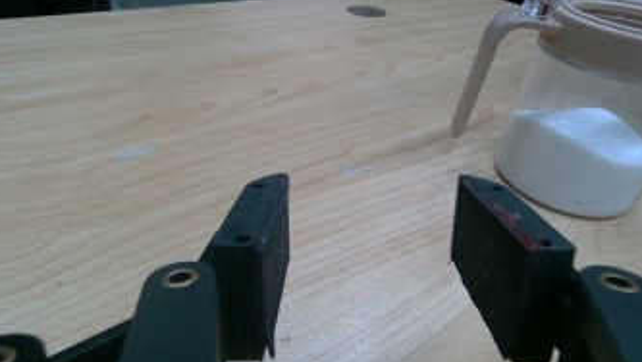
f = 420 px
Between pixel column 294, row 101 and pixel column 26, row 262, the object deeper in the scene is pixel column 294, row 101.
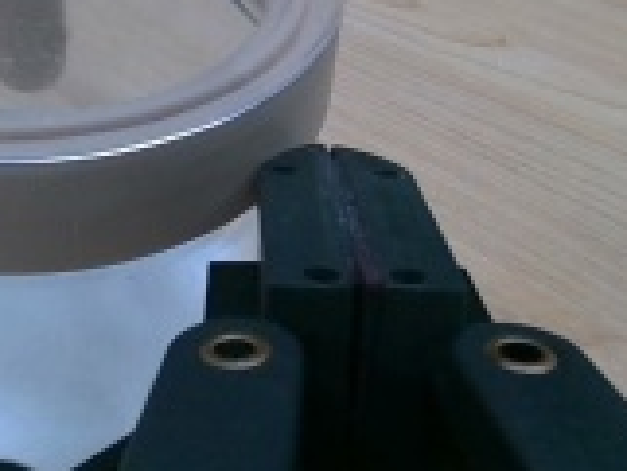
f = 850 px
Between pixel column 516, row 293 and pixel column 438, row 317, the object deeper in the scene is pixel column 516, row 293.
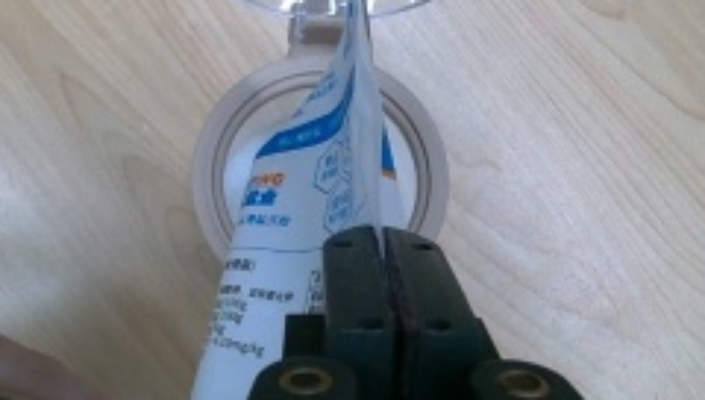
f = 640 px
Between pixel column 421, row 151 and pixel column 474, row 51, the object deeper in the scene is pixel column 474, row 51.
